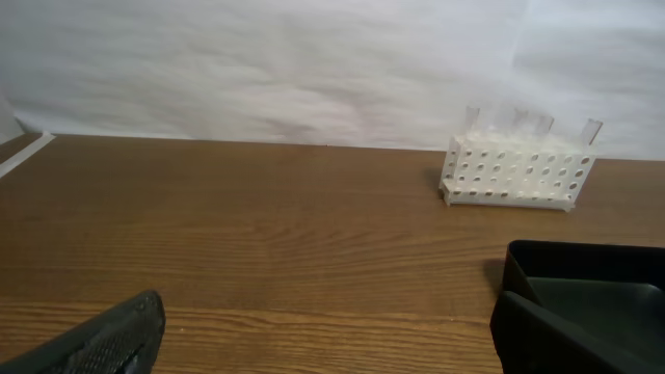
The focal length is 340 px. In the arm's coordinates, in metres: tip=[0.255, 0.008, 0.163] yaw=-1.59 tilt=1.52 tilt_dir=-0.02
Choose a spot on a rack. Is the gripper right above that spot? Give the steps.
Rack: at (520, 169)
Going straight down, the gripper lands: below the image
Offset right in the image ≈ 0.250 m
Offset up in the image ≈ 0.335 m
Image right, in the arm's axes = (cos(yaw), sin(yaw)) = (cos(-1.59), sin(-1.59)) = (-0.019, -1.000)
Image up, in the arm's axes = (-sin(yaw), cos(yaw)) = (1.000, -0.019)
Move = offset right · image right + offset up · image up = 0.250 · (-0.019, -1.000) + 0.335 · (1.000, -0.019) = (0.330, -0.256) m
Goal = tip + move = (0.255, 0.008) + (0.330, -0.256) = (0.585, -0.248) m
Length of the move = √(0.330² + (-0.256)²) = 0.418 m
Lined up (within 0.02 m)? 0.418 ≥ 0.02, so no
